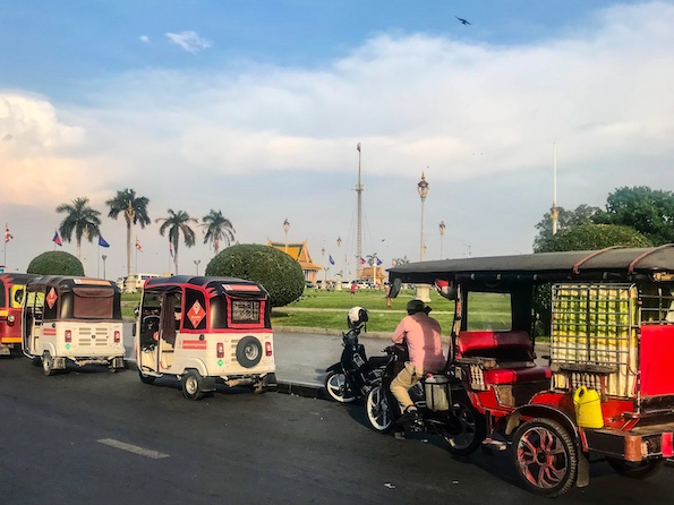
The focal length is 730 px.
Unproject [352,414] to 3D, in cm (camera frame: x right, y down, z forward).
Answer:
(25, 254, 1140)

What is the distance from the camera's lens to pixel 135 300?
47814 millimetres

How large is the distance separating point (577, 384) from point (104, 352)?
12058 mm

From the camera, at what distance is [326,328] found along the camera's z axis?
84.7 ft

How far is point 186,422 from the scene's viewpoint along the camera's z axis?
10.5 m

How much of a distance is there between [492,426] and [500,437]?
4.52ft

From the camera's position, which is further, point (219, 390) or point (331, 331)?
point (331, 331)

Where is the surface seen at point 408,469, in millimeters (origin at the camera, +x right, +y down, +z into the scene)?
(773, 2351, 7912)

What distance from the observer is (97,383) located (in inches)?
580

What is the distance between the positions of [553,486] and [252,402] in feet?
22.2

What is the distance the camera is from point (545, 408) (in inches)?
274

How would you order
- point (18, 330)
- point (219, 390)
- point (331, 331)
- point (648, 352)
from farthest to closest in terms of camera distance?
point (331, 331) → point (18, 330) → point (219, 390) → point (648, 352)

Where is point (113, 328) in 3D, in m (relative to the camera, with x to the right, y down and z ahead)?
(-5.02, 1.72, 16.37)

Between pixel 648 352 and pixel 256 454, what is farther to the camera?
pixel 256 454

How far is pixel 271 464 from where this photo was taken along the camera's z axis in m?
7.97

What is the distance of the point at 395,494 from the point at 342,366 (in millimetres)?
5589

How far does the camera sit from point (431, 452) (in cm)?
879

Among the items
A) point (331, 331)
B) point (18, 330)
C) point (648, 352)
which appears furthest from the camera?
point (331, 331)

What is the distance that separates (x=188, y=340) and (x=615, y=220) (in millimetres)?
66947

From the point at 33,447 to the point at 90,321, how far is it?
7717mm

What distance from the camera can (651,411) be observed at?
6512 mm

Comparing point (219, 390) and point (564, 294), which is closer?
point (564, 294)

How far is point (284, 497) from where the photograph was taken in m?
6.69
